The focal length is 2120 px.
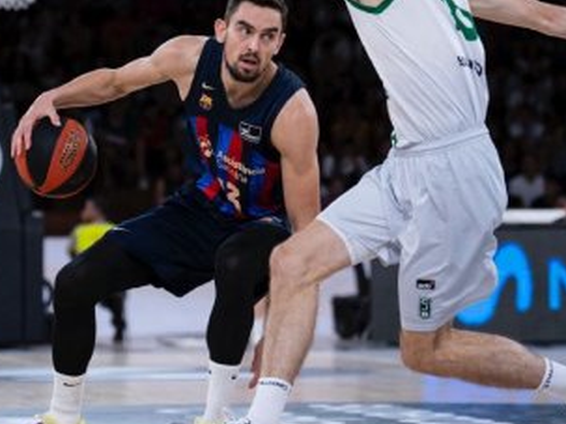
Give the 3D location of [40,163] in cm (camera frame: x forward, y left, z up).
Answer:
(831, 95, 19)

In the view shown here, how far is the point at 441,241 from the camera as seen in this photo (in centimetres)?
719

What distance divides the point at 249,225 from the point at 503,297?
11.9 meters

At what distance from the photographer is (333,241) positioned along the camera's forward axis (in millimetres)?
7173

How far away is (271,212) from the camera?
8260 millimetres

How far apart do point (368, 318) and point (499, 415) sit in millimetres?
9900

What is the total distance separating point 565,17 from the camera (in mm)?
7505

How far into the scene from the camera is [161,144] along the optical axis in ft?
80.6

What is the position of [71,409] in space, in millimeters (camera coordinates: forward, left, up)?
(7992, 797, -747)

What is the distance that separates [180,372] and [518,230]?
17.8 feet

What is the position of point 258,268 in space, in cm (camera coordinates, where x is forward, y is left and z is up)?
(796, 9, -21)

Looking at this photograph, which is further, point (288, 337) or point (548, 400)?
point (548, 400)

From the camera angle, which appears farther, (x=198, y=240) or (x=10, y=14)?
(x=10, y=14)

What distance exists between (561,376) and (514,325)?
1236cm

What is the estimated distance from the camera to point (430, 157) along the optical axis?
7215 millimetres

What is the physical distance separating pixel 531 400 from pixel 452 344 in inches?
194

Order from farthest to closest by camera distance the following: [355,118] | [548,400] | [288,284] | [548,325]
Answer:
[355,118] → [548,325] → [548,400] → [288,284]

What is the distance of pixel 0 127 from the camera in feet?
63.5

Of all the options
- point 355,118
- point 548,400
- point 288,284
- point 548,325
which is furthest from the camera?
point 355,118

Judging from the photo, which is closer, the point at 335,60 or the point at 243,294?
the point at 243,294

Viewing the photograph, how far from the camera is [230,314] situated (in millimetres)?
8059

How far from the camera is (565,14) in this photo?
7.52 m

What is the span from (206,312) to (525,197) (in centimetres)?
421
